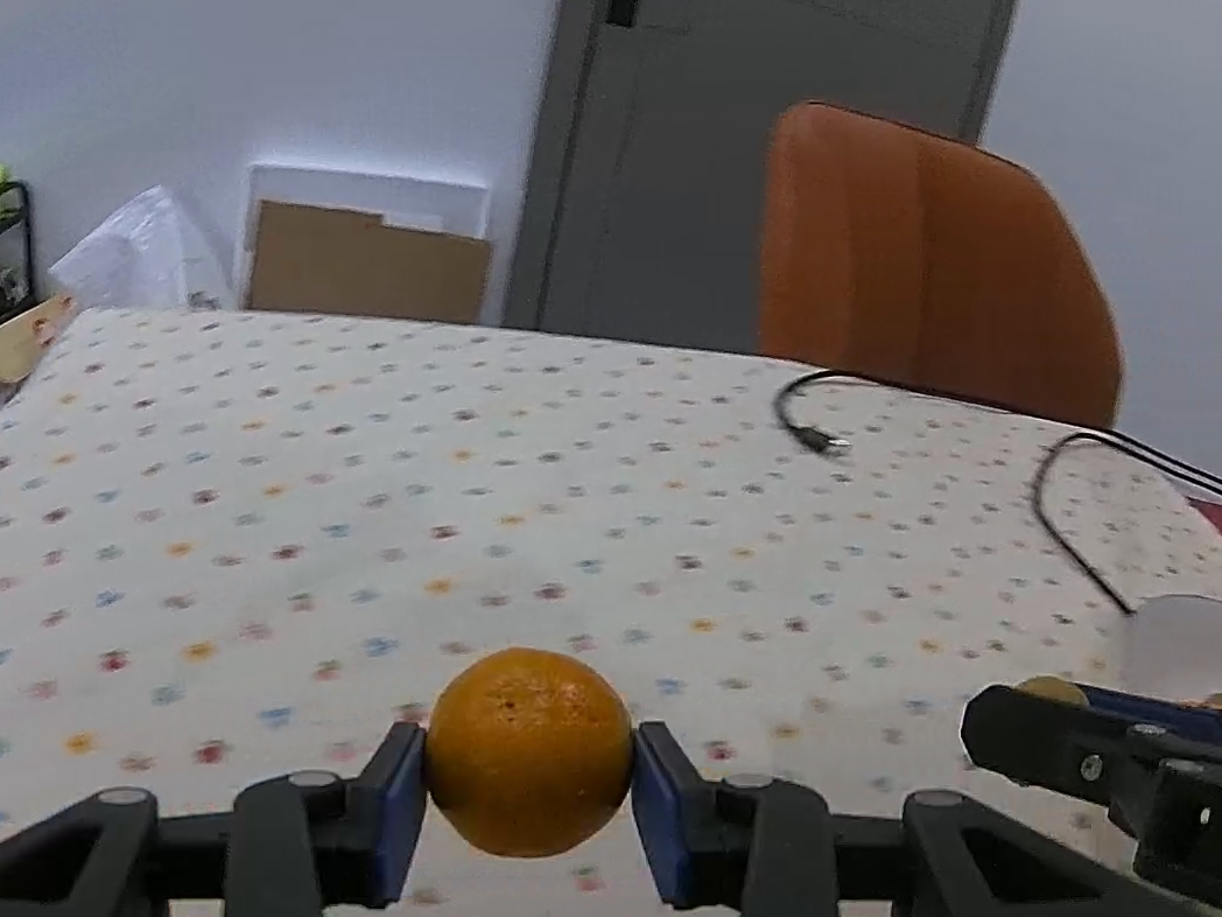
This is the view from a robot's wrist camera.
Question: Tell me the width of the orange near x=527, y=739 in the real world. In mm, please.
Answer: ~33 millimetres

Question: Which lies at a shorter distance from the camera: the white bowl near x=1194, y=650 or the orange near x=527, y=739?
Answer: The orange

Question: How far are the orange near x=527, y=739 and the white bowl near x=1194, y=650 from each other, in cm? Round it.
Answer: ~31 centimetres

